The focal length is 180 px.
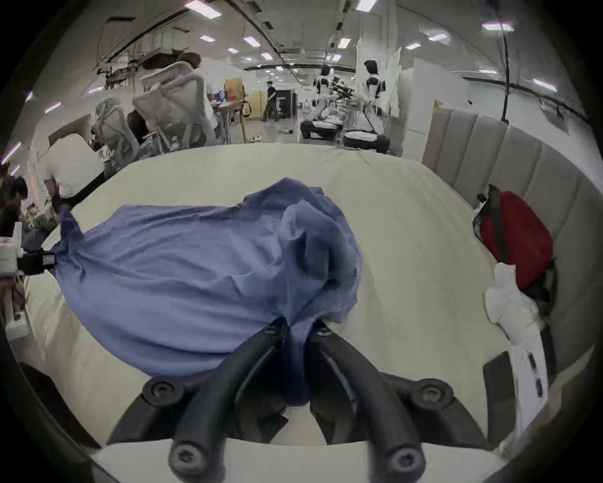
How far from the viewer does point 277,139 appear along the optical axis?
10.036 ft

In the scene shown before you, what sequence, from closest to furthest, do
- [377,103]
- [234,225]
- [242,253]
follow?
1. [242,253]
2. [234,225]
3. [377,103]

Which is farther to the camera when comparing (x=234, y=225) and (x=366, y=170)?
(x=366, y=170)

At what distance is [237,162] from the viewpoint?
584 millimetres

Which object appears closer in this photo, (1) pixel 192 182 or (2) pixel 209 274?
(2) pixel 209 274

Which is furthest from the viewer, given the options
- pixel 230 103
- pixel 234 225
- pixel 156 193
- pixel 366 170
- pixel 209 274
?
pixel 230 103

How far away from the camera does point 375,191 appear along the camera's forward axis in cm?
44.2

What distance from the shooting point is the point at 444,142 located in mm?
556

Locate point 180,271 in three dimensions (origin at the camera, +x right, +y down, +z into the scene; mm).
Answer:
(-152, 37, 190)

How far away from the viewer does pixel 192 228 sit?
0.831 ft

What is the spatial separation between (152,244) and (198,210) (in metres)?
0.108

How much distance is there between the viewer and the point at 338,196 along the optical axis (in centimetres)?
40.7

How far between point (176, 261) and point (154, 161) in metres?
1.001

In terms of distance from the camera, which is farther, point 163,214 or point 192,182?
point 192,182

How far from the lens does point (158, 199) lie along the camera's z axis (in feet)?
1.299

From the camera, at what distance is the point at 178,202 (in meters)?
0.378

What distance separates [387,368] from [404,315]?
7.5 centimetres

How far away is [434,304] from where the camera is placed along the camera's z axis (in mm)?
205

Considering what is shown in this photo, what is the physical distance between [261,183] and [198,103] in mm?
876

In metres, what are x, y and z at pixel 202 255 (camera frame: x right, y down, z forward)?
(-0.129, 0.018, 0.210)

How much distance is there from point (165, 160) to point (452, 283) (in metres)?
1.219

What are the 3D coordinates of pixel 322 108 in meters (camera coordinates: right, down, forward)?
(0.389, -2.498, 2.729)

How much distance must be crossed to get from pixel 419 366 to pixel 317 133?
3543 mm
